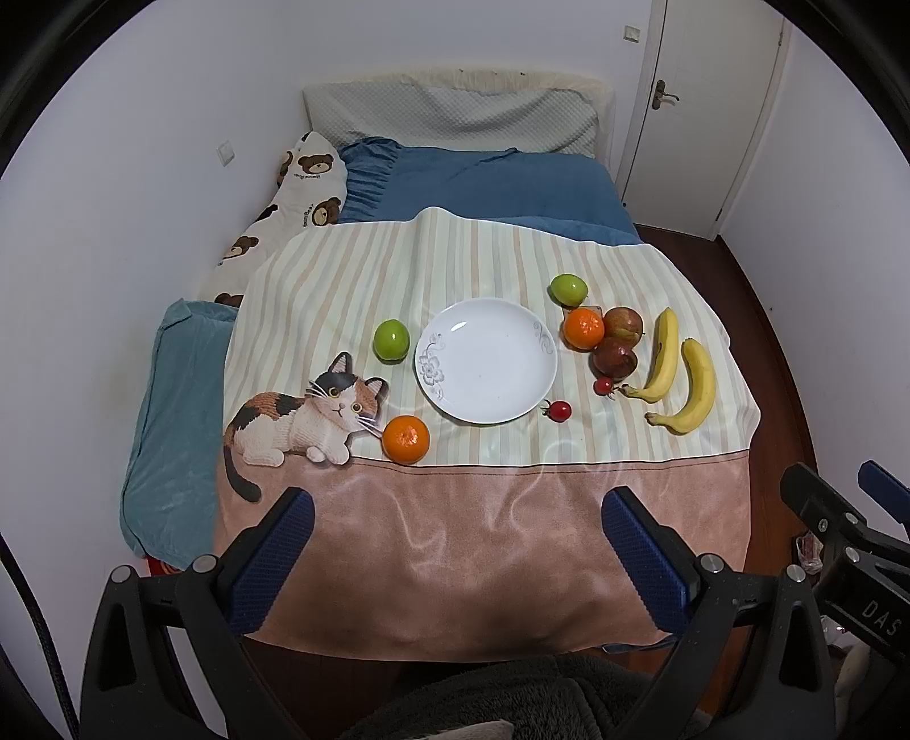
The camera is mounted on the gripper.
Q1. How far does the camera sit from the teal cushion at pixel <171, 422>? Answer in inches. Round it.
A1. 25 in from the camera.

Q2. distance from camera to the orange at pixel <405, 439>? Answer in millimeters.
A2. It's about 399 mm away.

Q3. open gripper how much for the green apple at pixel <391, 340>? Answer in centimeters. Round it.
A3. Around 5 cm, I'd say.

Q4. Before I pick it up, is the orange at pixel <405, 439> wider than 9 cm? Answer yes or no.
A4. no

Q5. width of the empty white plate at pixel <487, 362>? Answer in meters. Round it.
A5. I'd say 0.19 m.

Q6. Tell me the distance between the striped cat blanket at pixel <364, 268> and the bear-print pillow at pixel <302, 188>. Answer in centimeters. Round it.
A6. 88 cm or so.

